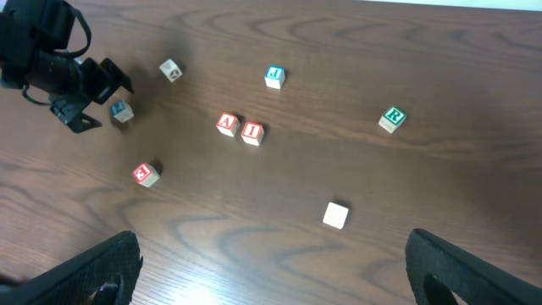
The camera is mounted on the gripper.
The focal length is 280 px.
Input: Should a gripper that must stay clear of the green-white block at (394,117) avoid moving right from the pale block at (229,124), as seen by the camera?
(A) yes (B) no
Output: (A) yes
Input: A curtain drawn sideways across the camera's view hides the pale block at (229,124) sooner than the green-white block at (394,117). Was it drawn from the left or right?
(A) left (B) right
Output: (A) left
